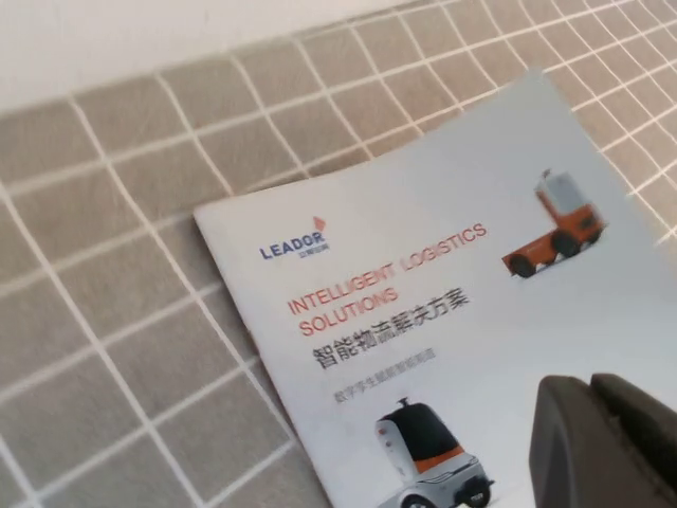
How far from the camera would you say the point at 131,285 is? Roughly is fine. 335 mm
Is the book seen at 423,265 nearer to the point the photo was taken from than the point at 294,346? no
how far apart the book seen at 423,265 and the LEADOR logo seen at 293,246
Roughly is fine. 91 mm
Tell me how far into the scene the LEADOR logo seen at 293,246 sits, measured from the camera. Roughly is fine. 389 mm
How far away does the point at 532,225 sit from the point where this was shot? Roughly is fine. 489 mm
Is the point at 623,203 out past 1000 mm from the camera? no
Any idea how far the point at 532,225 is from the point at 623,203? Roughly is fine. 116 mm
